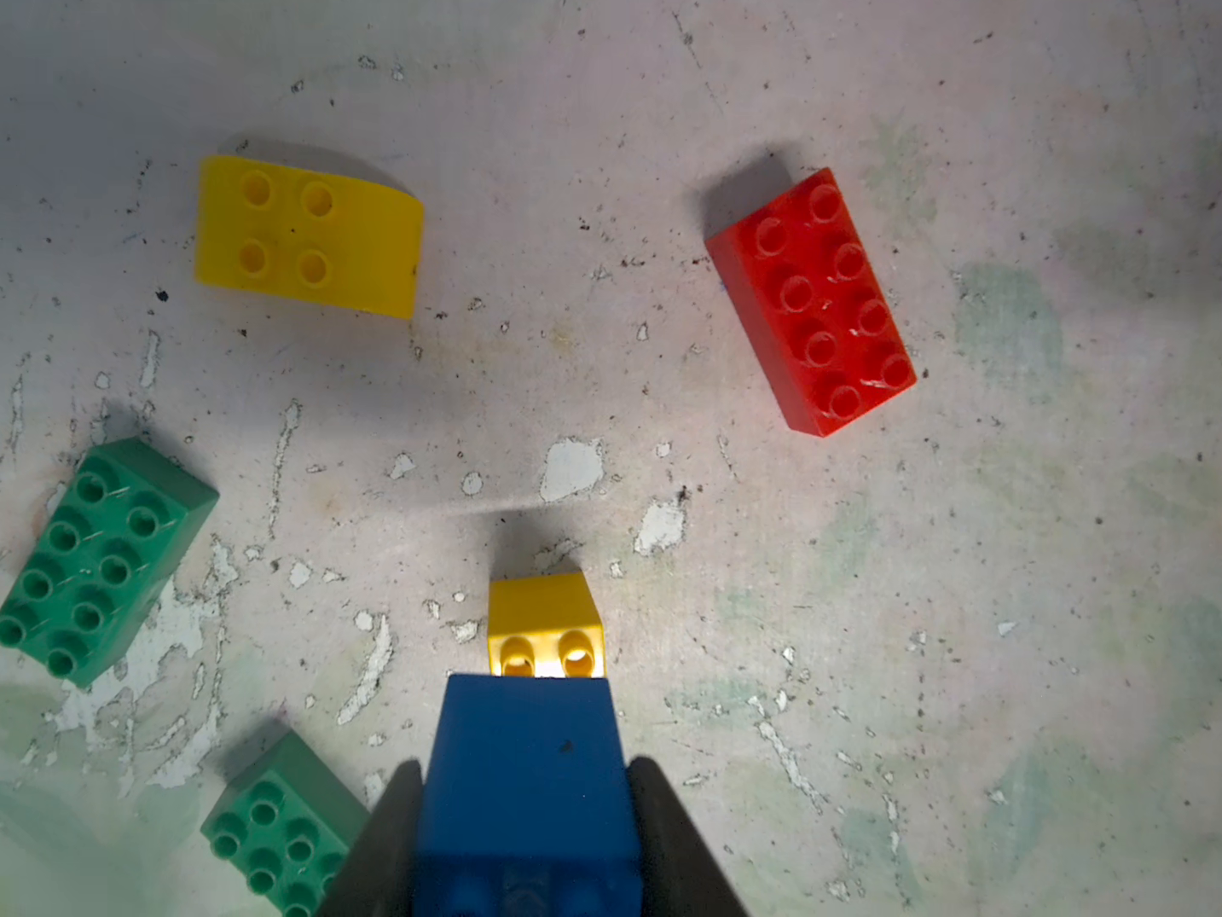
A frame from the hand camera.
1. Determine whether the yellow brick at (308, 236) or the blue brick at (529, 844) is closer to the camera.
the blue brick
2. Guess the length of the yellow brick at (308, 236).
roughly 6.0 centimetres
